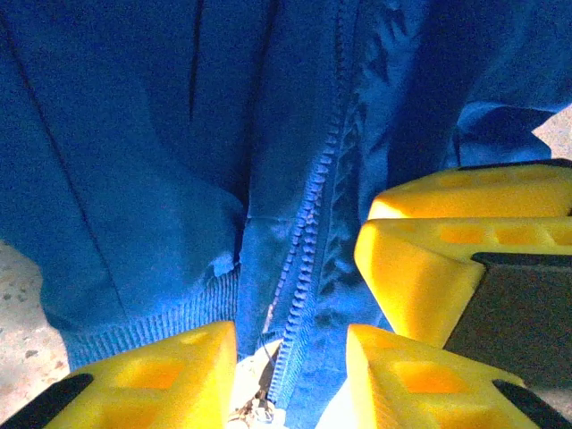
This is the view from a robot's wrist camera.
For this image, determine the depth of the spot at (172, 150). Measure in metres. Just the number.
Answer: 0.109
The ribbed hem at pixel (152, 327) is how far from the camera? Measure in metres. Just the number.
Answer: 0.117
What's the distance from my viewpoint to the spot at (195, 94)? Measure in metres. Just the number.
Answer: 0.109
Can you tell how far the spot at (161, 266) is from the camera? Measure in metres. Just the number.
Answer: 0.113
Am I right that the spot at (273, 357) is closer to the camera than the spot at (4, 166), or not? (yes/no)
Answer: No
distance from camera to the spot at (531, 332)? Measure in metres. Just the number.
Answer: 0.077
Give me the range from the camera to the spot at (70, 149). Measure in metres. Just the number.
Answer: 0.094
